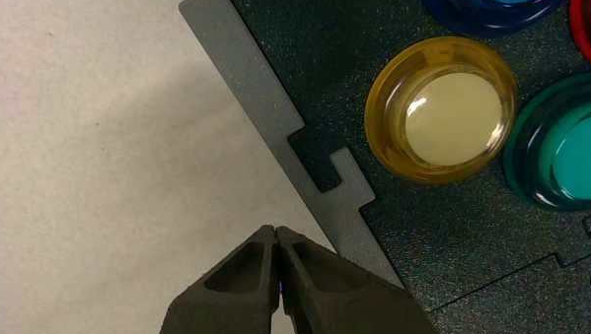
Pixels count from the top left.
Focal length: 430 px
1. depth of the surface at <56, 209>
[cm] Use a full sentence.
The depth of the surface at <56, 209> is 17.3 centimetres.
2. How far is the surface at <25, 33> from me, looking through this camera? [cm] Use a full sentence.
The surface at <25, 33> sits 14.9 centimetres from the camera.
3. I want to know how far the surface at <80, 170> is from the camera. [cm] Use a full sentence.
The scene depth at the surface at <80, 170> is 16.8 centimetres.
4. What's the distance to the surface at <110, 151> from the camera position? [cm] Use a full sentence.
By my estimate, the surface at <110, 151> is 16.7 centimetres from the camera.
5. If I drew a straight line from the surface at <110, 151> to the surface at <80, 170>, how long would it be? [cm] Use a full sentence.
The 3D distance between the surface at <110, 151> and the surface at <80, 170> comes to 1.6 centimetres.
